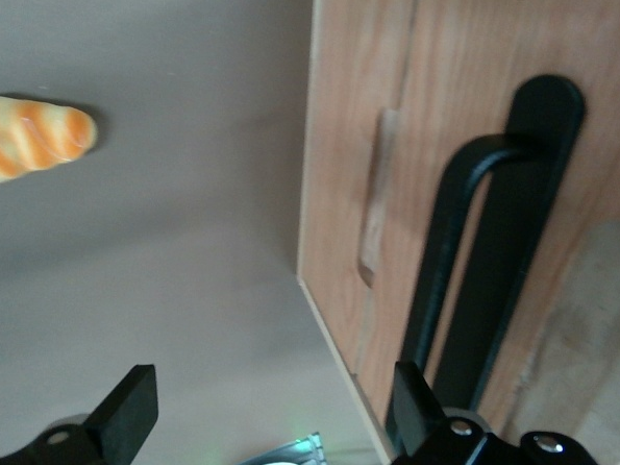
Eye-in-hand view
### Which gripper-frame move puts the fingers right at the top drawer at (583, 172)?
10.5 centimetres to the right, 7.2 centimetres up, 1.9 centimetres back.

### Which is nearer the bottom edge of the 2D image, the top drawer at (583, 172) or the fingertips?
The fingertips.

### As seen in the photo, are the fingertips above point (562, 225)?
No.

